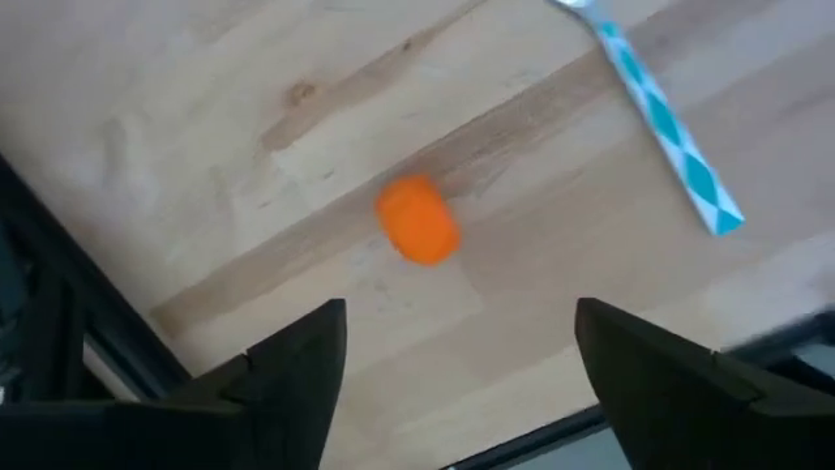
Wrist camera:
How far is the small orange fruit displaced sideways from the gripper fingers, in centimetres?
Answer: 1.1 cm to the left.
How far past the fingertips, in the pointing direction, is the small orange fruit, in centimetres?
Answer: Approximately 8.5 cm.
